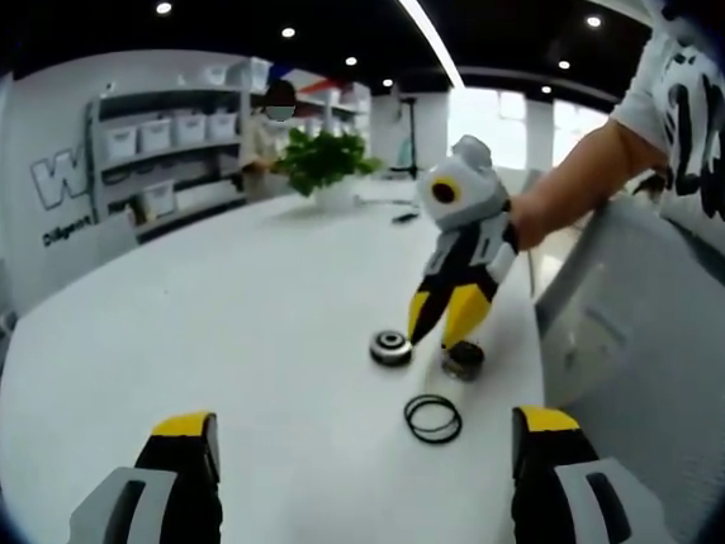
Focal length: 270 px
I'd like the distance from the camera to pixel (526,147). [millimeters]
3879
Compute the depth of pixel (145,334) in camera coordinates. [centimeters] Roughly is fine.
29
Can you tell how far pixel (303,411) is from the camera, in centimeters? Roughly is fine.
20
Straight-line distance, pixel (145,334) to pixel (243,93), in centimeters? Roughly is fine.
259
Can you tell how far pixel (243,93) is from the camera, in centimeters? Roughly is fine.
197
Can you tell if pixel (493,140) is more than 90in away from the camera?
Yes
